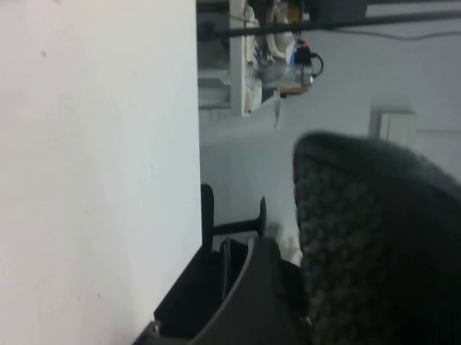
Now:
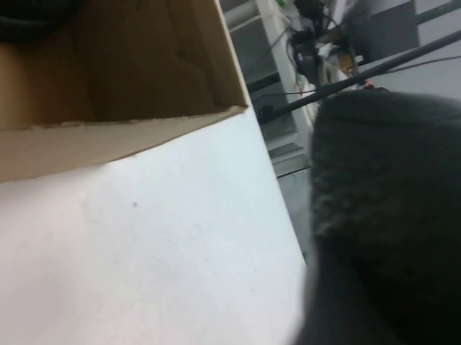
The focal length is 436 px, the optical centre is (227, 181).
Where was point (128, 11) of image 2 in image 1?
out of view
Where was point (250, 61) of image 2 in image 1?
out of view
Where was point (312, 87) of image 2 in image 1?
[257, 22]
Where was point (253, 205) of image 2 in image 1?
[168, 113]
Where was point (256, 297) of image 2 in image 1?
[144, 201]
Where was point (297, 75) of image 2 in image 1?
[247, 5]
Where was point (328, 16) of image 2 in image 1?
out of view
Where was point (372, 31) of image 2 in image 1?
out of view
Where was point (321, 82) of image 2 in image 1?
[267, 20]
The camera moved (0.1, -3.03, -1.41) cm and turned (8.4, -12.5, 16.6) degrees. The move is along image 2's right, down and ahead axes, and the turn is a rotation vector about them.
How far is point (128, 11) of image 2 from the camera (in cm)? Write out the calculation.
Match in image 1: out of view, so can't triangulate
Depth by eye: about 31.2 cm
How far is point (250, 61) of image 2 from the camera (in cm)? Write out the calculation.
Match in image 1: out of view, so can't triangulate
Depth by eye: about 126.8 cm
